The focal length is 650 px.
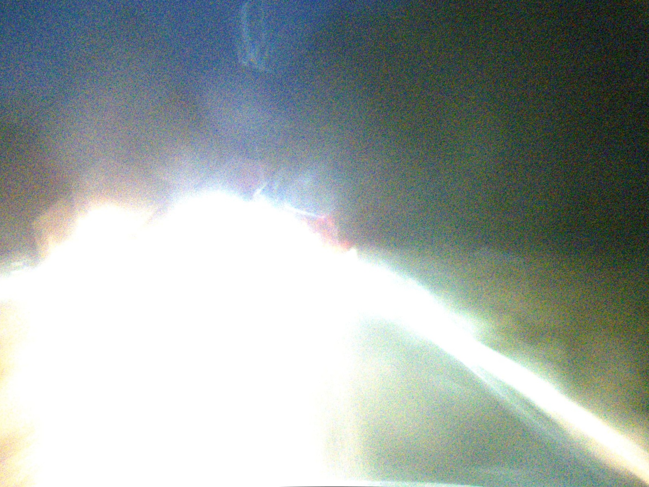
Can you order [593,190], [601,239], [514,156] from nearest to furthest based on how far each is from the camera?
[601,239]
[593,190]
[514,156]

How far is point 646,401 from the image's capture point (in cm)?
575

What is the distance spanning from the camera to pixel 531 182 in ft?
73.8

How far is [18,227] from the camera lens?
13.1 m

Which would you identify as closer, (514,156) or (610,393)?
(610,393)

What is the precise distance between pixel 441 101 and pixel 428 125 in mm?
2060

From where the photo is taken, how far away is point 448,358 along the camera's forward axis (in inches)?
341

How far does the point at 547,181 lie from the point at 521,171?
1.83m

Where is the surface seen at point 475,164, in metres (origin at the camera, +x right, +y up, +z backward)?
(6.86, 3.42, -29.62)

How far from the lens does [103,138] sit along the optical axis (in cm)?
3959

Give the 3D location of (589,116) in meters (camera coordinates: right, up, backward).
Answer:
(8.03, 3.65, -19.70)

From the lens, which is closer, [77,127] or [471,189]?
[471,189]

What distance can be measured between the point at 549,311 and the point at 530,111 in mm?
9469

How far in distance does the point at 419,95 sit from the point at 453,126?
2.04m

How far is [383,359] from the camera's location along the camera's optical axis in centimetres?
879

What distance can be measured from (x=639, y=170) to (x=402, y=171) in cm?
3190

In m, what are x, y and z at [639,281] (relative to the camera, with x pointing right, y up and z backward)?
(7.08, -0.81, -14.66)

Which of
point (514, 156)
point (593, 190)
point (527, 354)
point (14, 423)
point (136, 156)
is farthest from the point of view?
point (136, 156)

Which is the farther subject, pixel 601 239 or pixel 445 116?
pixel 445 116

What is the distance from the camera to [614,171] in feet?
53.4

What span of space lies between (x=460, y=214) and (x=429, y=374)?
24337mm

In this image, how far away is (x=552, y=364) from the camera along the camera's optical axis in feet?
23.5

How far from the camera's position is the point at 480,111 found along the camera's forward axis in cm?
2354
